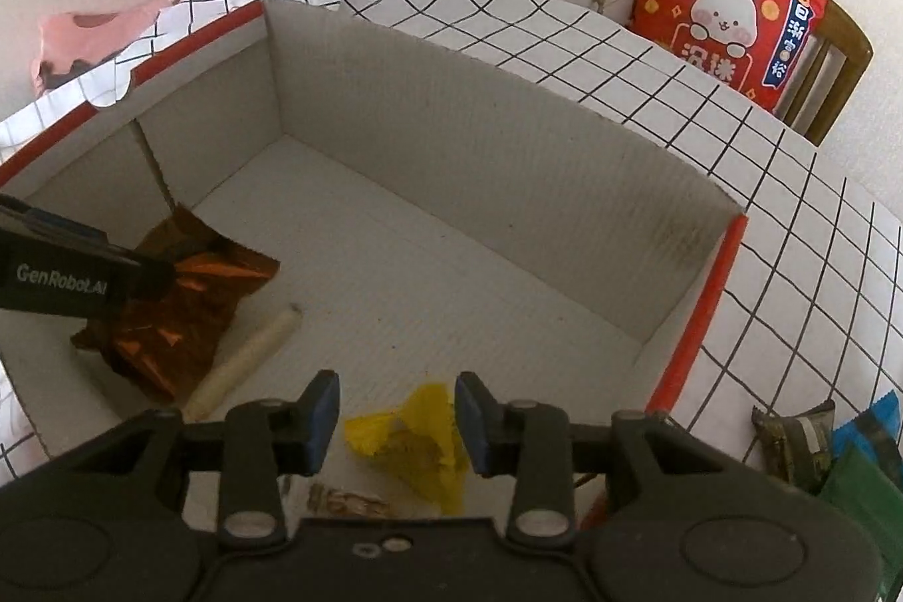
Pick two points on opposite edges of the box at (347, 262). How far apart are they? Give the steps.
Real span ≈ 17.7 cm
Endpoints: (300, 391), (428, 42)
Apparent span = √((428 - 300)² + (391 - 42)²) = 372 px
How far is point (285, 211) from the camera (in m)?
0.296
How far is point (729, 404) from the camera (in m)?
0.215
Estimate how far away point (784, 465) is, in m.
0.174
